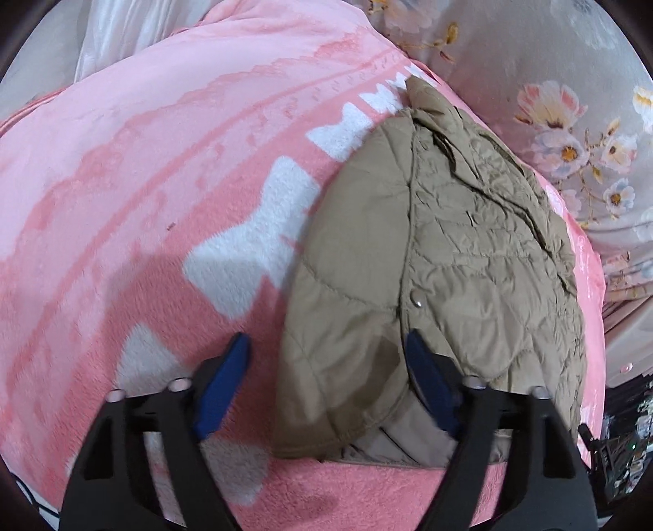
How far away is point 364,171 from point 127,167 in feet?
0.597

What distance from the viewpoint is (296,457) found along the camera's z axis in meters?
0.093

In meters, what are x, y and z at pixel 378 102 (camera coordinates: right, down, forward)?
(0.072, -0.224, 0.288)

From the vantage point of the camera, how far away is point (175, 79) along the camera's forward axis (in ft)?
0.574

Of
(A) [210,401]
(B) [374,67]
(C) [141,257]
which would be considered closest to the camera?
(A) [210,401]

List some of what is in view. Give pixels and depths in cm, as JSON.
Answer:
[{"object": "khaki quilted jacket", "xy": [441, 262], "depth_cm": 17.3}]

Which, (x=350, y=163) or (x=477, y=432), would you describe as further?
(x=350, y=163)

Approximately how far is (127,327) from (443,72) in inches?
30.80

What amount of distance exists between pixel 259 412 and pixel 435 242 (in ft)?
0.542

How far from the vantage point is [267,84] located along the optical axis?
0.715ft

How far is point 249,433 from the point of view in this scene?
9.3 cm

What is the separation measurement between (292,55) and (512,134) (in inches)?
24.59

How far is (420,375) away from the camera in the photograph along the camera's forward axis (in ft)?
0.291

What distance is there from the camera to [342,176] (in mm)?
181

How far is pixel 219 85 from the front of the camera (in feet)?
0.626

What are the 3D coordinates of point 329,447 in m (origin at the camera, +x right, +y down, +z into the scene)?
(0.002, 0.087, 0.097)

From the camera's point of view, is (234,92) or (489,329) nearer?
(489,329)

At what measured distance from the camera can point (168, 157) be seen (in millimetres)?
139
